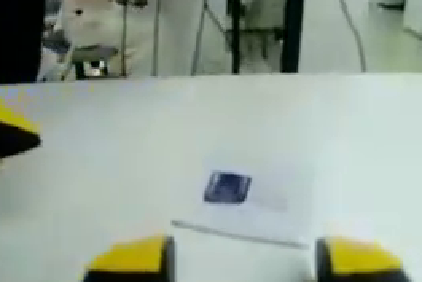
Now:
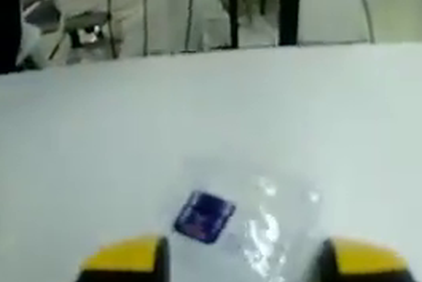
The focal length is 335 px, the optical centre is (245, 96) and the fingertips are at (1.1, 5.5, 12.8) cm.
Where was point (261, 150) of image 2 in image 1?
[266, 158]
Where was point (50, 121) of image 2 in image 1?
[79, 123]
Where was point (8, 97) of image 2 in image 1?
[37, 102]
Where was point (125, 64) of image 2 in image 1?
[148, 82]
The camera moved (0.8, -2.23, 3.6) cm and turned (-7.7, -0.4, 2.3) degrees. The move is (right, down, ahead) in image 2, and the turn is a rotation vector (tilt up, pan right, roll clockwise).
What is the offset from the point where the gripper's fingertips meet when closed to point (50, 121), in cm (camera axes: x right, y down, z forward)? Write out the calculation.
In image 1: (79, 123)
Lens distortion: significant, but it mostly cancels in the depth
With the camera's turn undone = (79, 123) rotated by (7.7, 0.4, -2.3) degrees = (83, 84)
Disparity in y = 84 − 121 = -37 px
Pixels from centre = 84 − 96 = -12 px
Depth = (focal length × move down − pixels from centre × move ahead) ÷ disparity = (335 × (-2.23) − (-12) × 3.6) ÷ (-37) = (-747.05 − (-43.2)) ÷ (-37) = -703.85 ÷ (-37) = 19.0 cm
Right of the camera ≈ -12.7 cm
Down from the camera ≈ 1.7 cm
Offset = (right, down, depth) − fingertips = (-12.7, 1.7, 19.0) − (1.1, 5.5, 12.8) = (-13.8, -3.8, 6.2) cm
If I closed now, would that point be between the fingertips? no
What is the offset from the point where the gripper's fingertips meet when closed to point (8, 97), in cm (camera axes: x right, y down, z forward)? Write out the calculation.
In image 1: (37, 102)
Lens distortion: too large to triangulate
Depth ≈ 21.3 cm
Right of the camera ≈ -18.4 cm
Down from the camera ≈ 0.1 cm
Offset = (right, down, depth) − fingertips = (-18.4, 0.1, 21.3) − (1.1, 5.5, 12.8) = (-19.5, -5.4, 8.5) cm
If I closed now, would that point be between the fingertips? no
